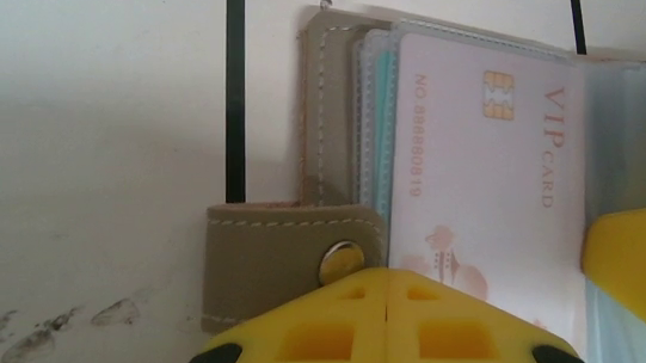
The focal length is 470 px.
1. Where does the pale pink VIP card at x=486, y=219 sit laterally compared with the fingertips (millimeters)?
Best guess: 22 millimeters right.
